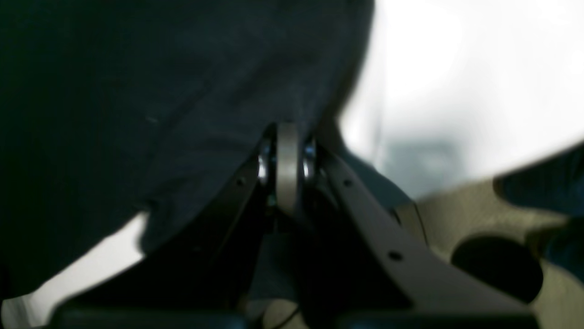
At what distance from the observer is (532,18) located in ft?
0.303

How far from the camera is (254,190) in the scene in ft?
0.275

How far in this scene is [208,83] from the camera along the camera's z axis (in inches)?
5.93

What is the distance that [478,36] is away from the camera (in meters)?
0.102

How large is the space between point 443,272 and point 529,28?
0.337ft

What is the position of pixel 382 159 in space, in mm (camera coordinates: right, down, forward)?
(45, -2, 123)

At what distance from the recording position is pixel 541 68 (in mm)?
94

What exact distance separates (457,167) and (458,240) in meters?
0.773

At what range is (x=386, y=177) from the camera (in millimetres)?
123

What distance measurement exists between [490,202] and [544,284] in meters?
0.254

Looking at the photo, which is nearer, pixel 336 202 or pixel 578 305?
pixel 336 202

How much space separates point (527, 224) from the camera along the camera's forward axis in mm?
658

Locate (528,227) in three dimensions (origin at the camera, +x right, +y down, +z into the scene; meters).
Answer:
(0.628, 0.167, 0.659)

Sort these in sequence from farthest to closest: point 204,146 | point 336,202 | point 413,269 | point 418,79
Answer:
point 204,146 > point 418,79 > point 336,202 > point 413,269

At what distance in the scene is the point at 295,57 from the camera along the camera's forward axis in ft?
0.422

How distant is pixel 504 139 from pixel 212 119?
14.6 centimetres

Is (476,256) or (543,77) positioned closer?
(543,77)

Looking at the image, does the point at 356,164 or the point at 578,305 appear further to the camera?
the point at 578,305

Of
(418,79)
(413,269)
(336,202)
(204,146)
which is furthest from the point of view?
(204,146)

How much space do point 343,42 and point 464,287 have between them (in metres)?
0.106

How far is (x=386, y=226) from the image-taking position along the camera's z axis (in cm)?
6.6

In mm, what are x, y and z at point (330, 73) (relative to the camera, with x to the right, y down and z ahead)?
(18, -43, 120)

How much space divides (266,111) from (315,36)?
4.5 cm
